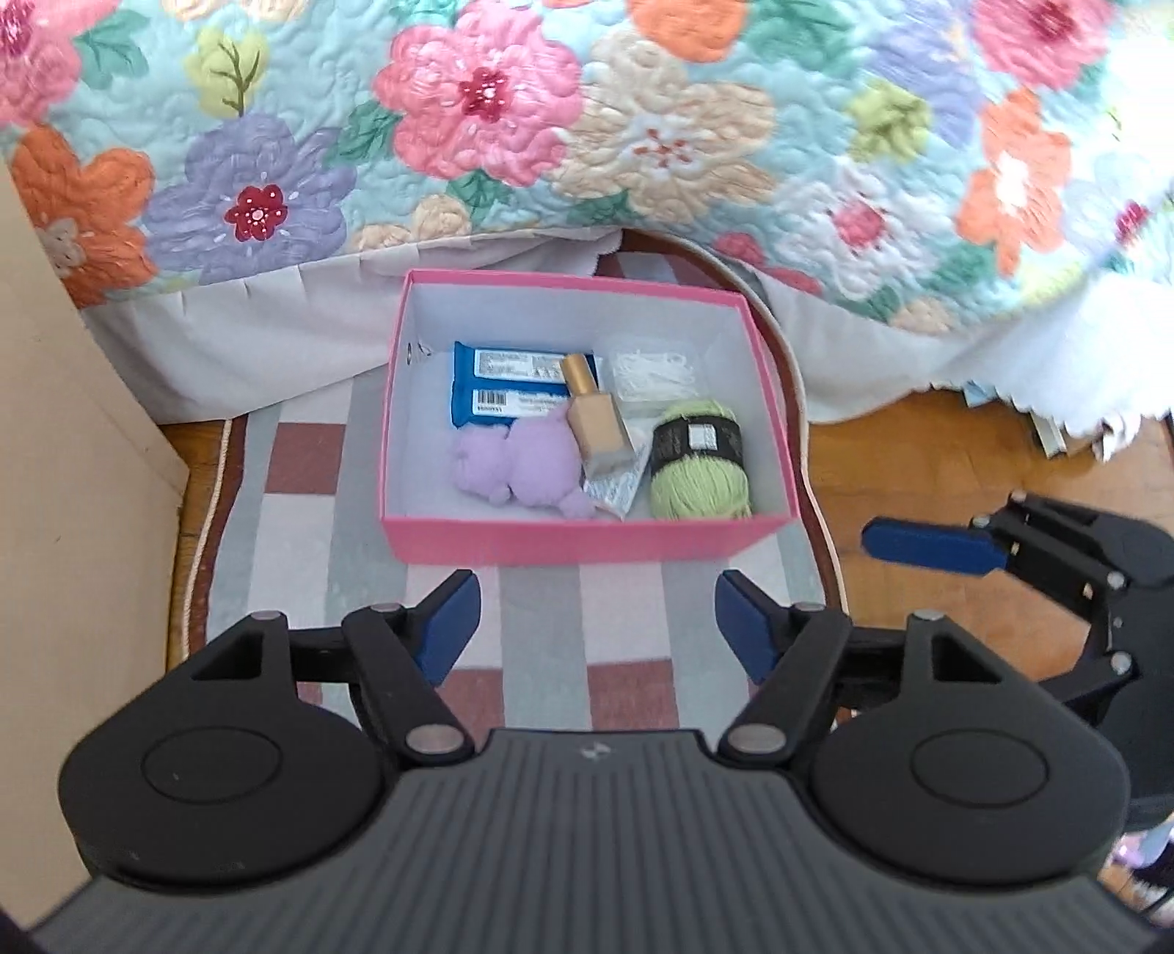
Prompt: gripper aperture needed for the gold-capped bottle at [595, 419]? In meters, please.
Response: 0.039 m

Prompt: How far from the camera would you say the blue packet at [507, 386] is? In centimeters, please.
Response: 46.4 cm

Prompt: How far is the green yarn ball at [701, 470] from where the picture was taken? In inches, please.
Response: 16.0 in

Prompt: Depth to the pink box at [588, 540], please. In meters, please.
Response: 0.362 m

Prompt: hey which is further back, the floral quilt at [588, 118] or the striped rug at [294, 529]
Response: the striped rug

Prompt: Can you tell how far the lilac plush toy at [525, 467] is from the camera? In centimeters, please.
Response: 42.1 cm

